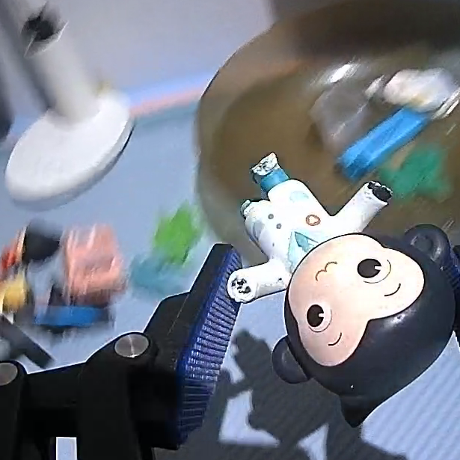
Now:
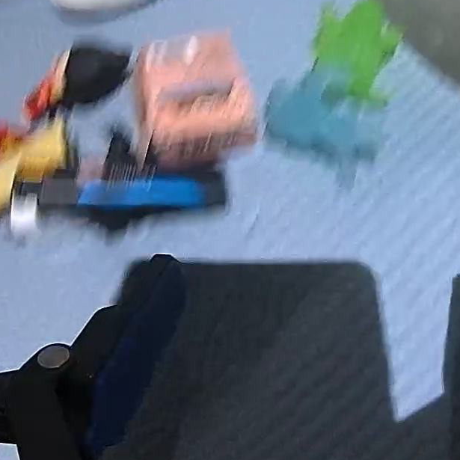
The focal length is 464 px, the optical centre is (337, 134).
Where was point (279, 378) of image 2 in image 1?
hidden
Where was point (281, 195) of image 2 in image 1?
[139, 317]
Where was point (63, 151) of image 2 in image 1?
[25, 291]
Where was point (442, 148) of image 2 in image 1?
hidden
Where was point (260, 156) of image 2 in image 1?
[129, 297]
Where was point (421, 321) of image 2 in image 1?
hidden
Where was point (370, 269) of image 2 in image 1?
hidden
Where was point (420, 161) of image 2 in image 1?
hidden
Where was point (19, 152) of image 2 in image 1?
out of view
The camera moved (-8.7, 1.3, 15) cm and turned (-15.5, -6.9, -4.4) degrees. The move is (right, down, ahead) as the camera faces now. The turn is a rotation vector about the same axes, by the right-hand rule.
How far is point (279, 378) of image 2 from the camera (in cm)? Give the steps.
In image 1: hidden, so can't triangulate
Depth ≈ 13.5 cm
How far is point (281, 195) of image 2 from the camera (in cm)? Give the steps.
In image 1: (139, 317)
Lens distortion: too large to triangulate
Depth ≈ 17.3 cm
